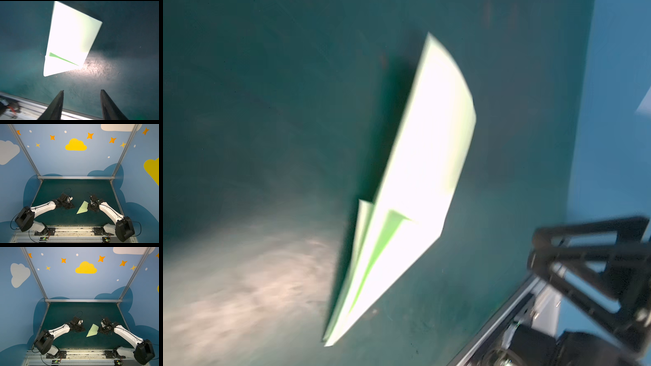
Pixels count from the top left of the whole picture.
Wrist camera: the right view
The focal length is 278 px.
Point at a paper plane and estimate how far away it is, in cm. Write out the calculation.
Position in the image: (411, 203)
Endpoints: (359, 317), (459, 69)
Size in pixels = sqrt((459 - 359)^2 + (317 - 69)^2) = 267 px
Real size ≈ 18.8 cm
Depth = focal length * real size / size in pixels = 278 * 18.8 / 267 = 19.6 cm
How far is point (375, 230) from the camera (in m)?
0.19
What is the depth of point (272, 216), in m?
0.14
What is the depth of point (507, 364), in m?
0.41
